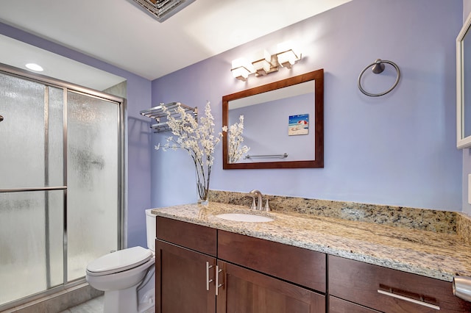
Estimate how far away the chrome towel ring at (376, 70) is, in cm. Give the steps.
Edges: (357, 78), (400, 78)
True span ≈ 23.9 cm
Apparent span = 400 - 357 = 43 px
Focal length ≈ 200 px
Depth = focal length · true span / apparent span = 200 · 23.9 / 43 = 111.2 cm
